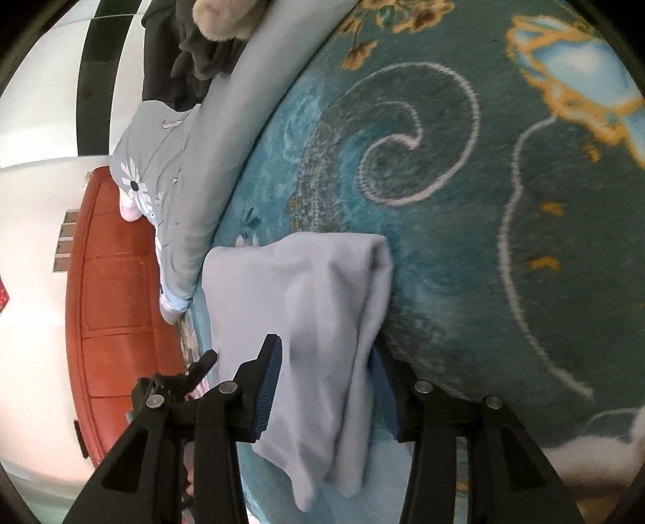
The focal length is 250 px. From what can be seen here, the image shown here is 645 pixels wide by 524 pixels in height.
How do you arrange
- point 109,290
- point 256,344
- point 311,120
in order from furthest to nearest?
point 109,290
point 256,344
point 311,120

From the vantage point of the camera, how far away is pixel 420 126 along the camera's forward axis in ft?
0.305

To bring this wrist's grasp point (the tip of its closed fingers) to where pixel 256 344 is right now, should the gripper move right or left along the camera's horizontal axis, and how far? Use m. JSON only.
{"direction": "left", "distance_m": 0.053}

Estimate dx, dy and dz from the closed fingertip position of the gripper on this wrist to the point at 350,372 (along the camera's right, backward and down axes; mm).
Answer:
(14, 9, 11)

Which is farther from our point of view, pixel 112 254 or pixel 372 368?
pixel 112 254

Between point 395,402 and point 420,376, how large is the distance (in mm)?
34

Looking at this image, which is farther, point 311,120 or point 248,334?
point 248,334

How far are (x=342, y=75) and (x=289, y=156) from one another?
0.262 feet

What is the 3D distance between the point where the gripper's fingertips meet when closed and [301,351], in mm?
13

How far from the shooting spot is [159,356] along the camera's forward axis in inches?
34.25

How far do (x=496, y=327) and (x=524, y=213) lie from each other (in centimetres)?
4.3

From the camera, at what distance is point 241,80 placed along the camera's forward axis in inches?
6.87

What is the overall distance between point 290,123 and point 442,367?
0.209 meters

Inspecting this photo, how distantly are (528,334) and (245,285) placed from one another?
186 mm

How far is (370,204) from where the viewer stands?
122 millimetres

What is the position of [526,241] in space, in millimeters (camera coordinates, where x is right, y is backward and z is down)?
(72, -64, -14)

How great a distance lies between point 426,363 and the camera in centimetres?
10.0

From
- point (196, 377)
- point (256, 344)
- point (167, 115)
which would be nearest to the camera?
point (256, 344)

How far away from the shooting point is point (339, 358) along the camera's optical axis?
4.66 inches

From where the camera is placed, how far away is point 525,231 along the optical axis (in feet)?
0.209

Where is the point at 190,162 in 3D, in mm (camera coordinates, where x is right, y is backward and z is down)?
(-257, -399, -233)

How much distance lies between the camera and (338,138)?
0.138m

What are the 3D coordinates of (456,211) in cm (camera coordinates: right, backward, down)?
(5.4, -8.6, -2.7)

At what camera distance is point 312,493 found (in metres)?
0.126

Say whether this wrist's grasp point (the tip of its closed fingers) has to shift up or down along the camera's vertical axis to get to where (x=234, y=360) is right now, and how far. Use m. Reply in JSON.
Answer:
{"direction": "down", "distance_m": 0.044}

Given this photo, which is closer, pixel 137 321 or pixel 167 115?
pixel 167 115

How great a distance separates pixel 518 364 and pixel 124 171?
1174 millimetres
